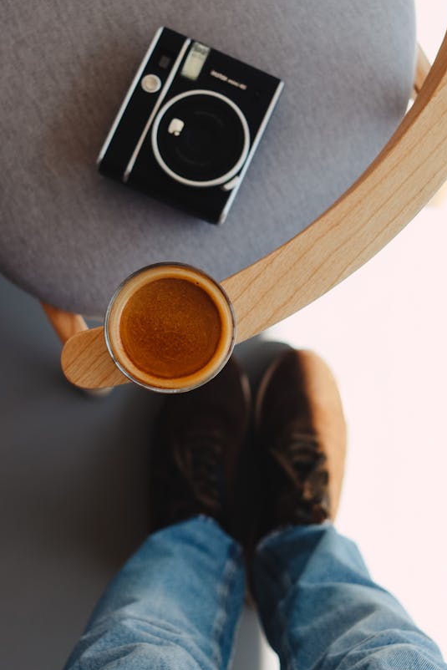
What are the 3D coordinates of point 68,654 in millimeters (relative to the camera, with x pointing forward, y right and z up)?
(1008, -219, -449)

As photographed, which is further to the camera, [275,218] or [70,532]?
[70,532]

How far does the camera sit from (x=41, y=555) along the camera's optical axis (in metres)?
1.03

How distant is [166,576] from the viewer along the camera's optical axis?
0.84 meters

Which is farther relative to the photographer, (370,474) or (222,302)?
(370,474)

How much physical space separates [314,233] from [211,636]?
52cm

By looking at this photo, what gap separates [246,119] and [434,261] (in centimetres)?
59

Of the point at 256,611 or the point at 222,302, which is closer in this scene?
the point at 222,302

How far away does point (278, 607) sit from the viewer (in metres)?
0.86

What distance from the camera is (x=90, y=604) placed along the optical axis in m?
1.03

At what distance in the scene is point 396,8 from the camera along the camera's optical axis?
706 millimetres

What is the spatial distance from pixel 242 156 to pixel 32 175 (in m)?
0.20

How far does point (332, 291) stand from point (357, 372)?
135mm

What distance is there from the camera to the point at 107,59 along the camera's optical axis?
67cm

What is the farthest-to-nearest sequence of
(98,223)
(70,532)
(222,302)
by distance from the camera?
1. (70,532)
2. (98,223)
3. (222,302)

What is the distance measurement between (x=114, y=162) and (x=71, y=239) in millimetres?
85

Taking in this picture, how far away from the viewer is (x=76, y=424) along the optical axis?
3.44 feet

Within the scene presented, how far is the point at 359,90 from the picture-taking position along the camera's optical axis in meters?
0.70

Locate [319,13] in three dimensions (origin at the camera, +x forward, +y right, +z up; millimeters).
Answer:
(683, 95, 318)

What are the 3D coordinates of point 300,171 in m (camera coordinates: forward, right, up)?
(0.69, 0.08, 0.16)

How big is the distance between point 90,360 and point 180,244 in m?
0.18

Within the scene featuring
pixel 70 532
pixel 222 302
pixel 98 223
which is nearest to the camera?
pixel 222 302

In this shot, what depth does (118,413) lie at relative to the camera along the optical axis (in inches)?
42.0
